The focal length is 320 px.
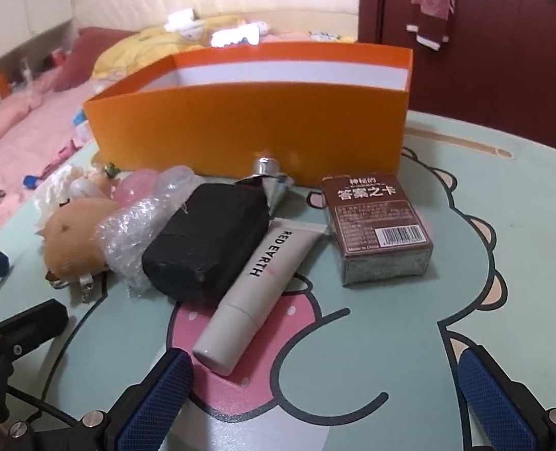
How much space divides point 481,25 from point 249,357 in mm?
922

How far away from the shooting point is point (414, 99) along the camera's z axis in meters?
0.85

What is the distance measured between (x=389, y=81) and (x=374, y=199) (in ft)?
0.49

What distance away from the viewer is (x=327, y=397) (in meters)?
0.11

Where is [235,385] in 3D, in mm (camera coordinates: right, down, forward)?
(-19, 64, 115)

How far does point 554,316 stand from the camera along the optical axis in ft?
0.37

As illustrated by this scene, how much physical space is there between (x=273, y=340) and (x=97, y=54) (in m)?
1.49

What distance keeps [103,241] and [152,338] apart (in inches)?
2.16

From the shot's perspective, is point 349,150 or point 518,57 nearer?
point 349,150

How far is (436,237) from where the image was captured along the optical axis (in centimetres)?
15.8

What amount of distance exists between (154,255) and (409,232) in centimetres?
11.7

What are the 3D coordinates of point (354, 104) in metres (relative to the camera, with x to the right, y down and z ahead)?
(0.037, -0.062, 0.148)

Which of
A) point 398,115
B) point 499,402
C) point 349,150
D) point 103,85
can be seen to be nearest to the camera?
point 499,402

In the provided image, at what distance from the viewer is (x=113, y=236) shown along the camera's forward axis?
145 millimetres

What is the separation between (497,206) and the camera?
0.17 m

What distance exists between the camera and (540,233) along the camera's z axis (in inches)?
6.01

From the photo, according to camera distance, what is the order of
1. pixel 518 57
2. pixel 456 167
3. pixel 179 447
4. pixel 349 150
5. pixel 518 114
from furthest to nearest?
pixel 518 114
pixel 518 57
pixel 456 167
pixel 349 150
pixel 179 447

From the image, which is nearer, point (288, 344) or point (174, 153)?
point (288, 344)

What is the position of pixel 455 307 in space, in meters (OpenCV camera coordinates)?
(0.083, 0.037, 0.127)

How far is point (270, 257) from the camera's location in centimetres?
13.9

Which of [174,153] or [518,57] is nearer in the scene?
[174,153]

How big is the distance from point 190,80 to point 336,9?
2.462 ft

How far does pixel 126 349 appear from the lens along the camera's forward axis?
0.437 feet
